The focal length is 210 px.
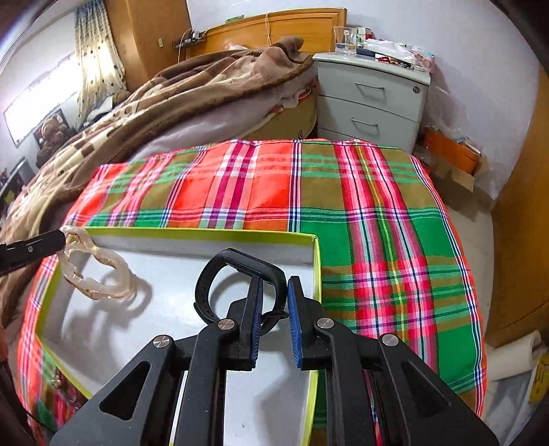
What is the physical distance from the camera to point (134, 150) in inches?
15.52

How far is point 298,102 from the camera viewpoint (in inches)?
26.08

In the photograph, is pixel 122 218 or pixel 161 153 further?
pixel 161 153

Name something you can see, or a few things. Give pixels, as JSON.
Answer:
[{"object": "black band", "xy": [237, 274]}]

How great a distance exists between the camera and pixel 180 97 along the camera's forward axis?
0.456m

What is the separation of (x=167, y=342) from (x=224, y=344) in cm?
2.2

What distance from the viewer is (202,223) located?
0.634ft

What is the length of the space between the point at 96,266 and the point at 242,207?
0.184 m

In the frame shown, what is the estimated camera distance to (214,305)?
143mm

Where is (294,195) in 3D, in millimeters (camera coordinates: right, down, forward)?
(21, -33, 200)

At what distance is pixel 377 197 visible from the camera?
7.44 inches

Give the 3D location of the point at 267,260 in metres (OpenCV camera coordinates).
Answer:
(-0.004, 0.023, 0.157)

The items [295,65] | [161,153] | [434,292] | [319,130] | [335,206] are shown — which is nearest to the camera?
[434,292]

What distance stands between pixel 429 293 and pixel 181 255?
207 millimetres

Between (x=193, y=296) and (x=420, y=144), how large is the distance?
0.964 m

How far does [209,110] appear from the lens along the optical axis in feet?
1.488

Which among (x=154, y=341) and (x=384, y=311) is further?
(x=384, y=311)

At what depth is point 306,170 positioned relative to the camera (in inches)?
8.71
